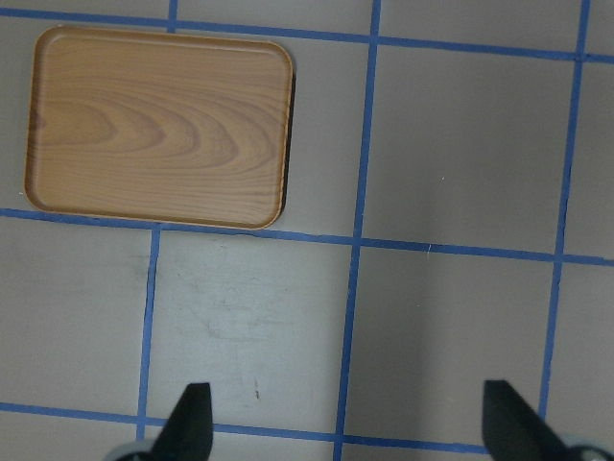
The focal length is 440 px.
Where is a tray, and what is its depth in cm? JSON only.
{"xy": [156, 127], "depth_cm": 53.0}
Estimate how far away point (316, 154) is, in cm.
53.0
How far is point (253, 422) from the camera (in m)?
0.54
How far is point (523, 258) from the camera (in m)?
0.53
